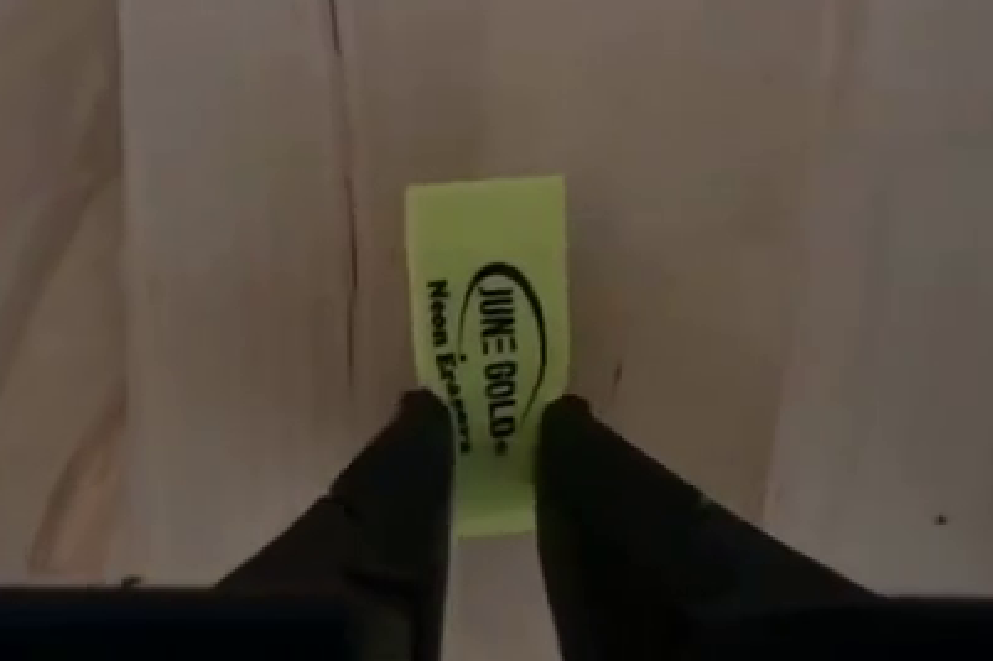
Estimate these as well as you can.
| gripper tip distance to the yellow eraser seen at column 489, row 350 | 0.015 metres |
